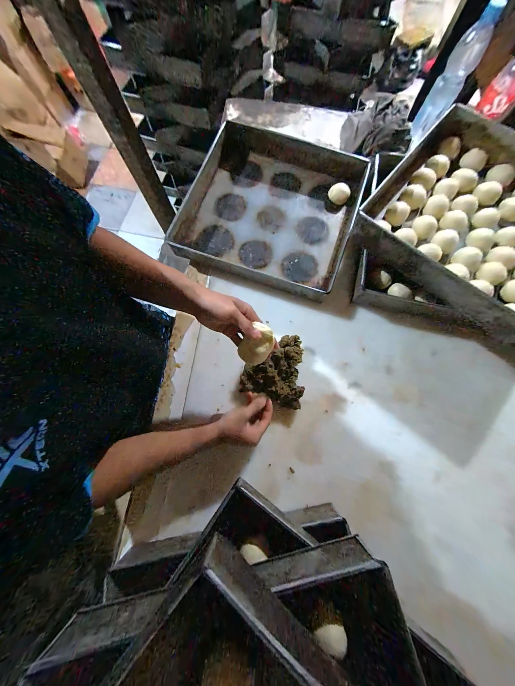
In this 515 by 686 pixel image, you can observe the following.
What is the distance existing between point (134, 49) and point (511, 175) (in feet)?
4.21

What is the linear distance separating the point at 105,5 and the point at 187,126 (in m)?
0.35

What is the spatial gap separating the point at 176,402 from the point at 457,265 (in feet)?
2.23

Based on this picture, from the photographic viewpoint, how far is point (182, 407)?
48.4cm

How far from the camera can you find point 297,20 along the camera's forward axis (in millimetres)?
1001

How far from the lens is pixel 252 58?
1233 mm

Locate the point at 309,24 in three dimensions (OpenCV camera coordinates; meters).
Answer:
(0.240, -1.460, 0.991)

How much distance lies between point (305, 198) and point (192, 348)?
522mm

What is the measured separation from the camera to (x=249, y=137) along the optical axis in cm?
60.7

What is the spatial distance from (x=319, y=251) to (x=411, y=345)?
325mm

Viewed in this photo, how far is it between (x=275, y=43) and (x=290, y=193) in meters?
1.24

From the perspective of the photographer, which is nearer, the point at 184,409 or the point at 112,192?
the point at 184,409

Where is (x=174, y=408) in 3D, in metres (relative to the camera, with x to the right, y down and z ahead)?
(-0.185, 0.146, 0.482)

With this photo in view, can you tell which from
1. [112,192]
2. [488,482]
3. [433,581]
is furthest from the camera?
[112,192]

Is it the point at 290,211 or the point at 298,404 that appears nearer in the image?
the point at 298,404

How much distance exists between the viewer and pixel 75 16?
2.484 feet

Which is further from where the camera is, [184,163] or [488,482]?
[184,163]

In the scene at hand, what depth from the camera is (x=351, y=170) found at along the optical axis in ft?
1.93

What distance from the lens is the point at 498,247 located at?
474 mm

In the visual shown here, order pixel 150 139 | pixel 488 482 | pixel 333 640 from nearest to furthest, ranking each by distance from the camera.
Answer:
pixel 333 640
pixel 488 482
pixel 150 139

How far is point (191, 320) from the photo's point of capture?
1.759 ft

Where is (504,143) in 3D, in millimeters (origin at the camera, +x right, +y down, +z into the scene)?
(584, -473, 512)

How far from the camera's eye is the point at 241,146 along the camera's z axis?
624 millimetres
